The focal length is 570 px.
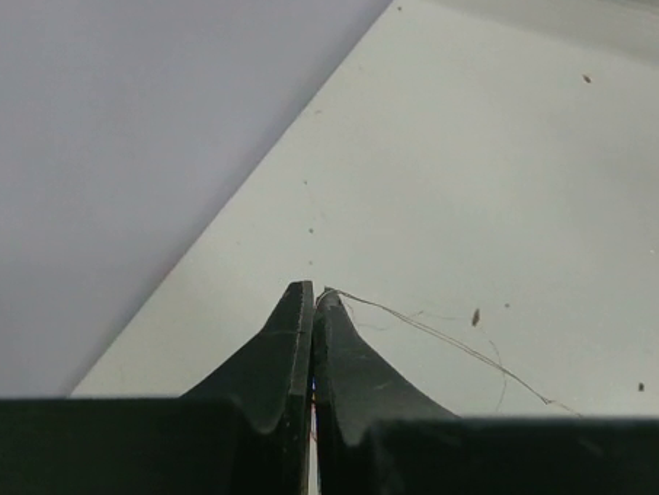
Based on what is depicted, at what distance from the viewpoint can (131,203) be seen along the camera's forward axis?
0.55m

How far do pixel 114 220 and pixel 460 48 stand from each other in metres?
0.38

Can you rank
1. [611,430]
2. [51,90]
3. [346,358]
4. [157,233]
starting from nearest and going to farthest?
[611,430] → [346,358] → [51,90] → [157,233]

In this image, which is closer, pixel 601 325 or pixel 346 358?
pixel 346 358

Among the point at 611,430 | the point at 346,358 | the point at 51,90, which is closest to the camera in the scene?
the point at 611,430

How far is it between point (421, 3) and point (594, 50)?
0.599 ft

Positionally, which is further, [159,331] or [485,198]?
[159,331]

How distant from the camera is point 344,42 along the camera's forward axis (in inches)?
24.08

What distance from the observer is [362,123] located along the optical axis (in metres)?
0.59

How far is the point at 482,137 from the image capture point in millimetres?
536

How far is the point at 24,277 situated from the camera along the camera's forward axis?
52.0 centimetres

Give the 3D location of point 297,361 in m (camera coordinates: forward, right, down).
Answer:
(0.094, -0.005, 0.019)

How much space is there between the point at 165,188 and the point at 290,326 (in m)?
0.49

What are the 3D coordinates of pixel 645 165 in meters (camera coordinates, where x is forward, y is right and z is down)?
(0.473, 0.260, -0.068)

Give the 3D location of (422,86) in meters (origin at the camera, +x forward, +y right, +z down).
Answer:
(0.573, 0.094, -0.163)

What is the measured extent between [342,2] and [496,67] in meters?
0.17

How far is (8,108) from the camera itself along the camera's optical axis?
1.345ft

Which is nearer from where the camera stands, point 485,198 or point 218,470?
point 218,470

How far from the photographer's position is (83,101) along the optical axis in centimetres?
44.8

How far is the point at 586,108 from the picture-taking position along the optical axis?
0.50 meters

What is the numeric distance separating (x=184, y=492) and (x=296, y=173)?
587mm

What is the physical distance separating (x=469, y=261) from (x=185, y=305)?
31.2 centimetres

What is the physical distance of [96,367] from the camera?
0.66 metres
